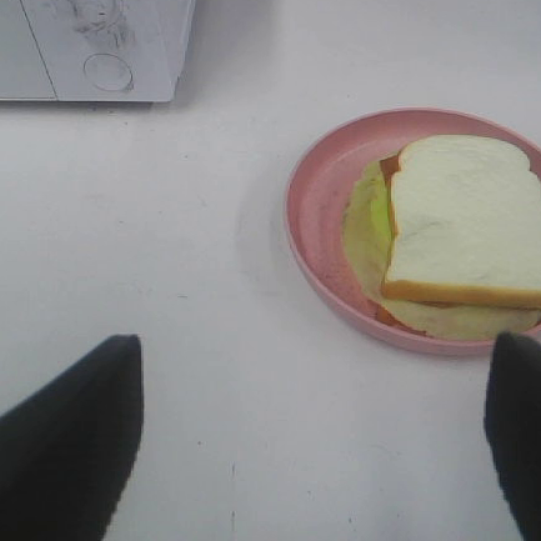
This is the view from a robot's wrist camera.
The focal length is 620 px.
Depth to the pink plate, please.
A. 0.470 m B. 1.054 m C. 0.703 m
A.

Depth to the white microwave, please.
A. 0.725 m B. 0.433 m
B.

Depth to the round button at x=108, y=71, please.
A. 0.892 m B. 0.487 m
B.

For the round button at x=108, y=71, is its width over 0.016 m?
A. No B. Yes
B.

